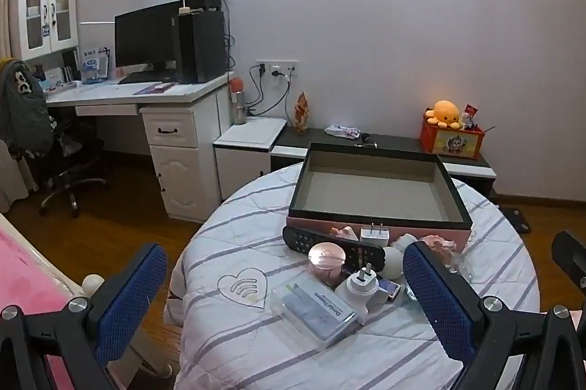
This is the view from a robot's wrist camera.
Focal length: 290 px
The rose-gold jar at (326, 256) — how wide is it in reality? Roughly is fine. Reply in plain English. 4 centimetres
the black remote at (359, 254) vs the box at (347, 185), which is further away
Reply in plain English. My answer is the box.
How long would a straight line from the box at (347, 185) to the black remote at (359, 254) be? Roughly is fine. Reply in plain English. It comes to 23 centimetres.
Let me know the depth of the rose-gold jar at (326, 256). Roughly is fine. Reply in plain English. The rose-gold jar at (326, 256) sits about 32 centimetres away.
